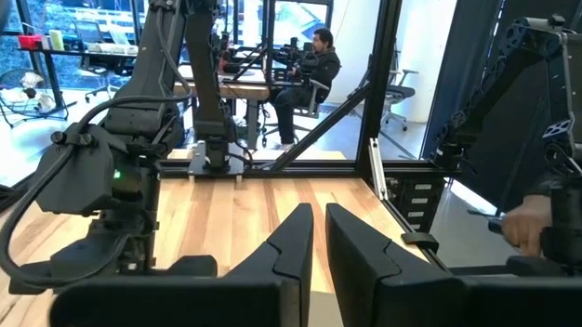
the person at (x=316, y=72) camera range	294.4 centimeters
the point at (x=427, y=12) camera range	335.2 centimeters
the point at (x=376, y=37) camera range	64.8 centimeters
